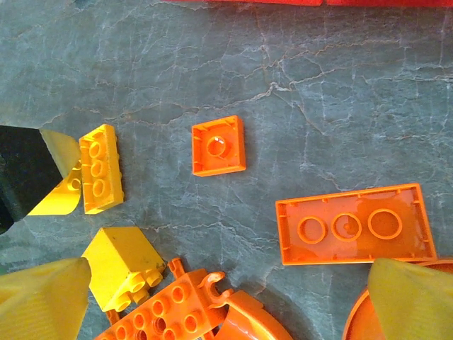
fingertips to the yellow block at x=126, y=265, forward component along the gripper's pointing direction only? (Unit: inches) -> 1.9 in.
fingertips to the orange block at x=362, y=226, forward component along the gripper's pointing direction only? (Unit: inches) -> 1.3 in.
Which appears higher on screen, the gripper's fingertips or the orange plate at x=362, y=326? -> The gripper's fingertips.
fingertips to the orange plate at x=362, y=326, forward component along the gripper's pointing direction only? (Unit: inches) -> 0.3 in.
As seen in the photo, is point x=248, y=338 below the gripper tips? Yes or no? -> Yes.
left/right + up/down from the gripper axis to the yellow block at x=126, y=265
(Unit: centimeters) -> Left by 6.0 cm, down by 4.7 cm.
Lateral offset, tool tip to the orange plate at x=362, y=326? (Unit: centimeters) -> Right by 5.8 cm.
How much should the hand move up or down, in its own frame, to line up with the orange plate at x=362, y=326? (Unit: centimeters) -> Down by 4.2 cm.
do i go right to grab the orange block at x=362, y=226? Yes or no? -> Yes.
